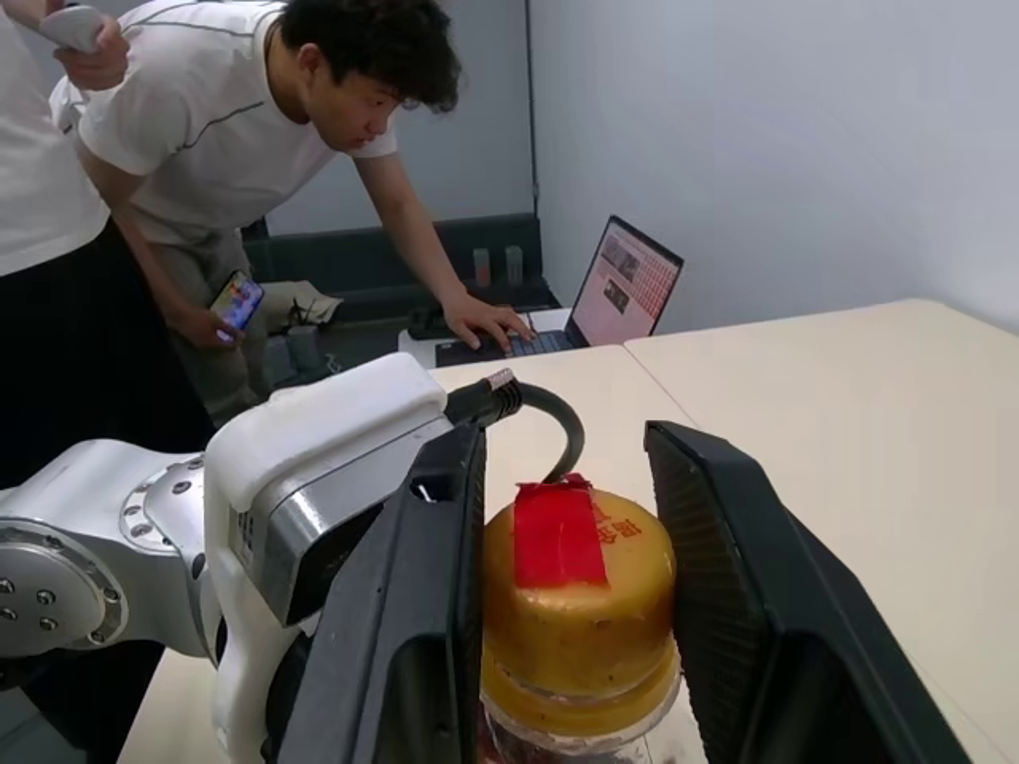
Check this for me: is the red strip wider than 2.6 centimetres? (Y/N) N
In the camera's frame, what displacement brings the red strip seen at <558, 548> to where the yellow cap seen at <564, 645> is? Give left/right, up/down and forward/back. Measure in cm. Right: 0.0 centimetres, down: 1.0 centimetres, back: 0.6 centimetres
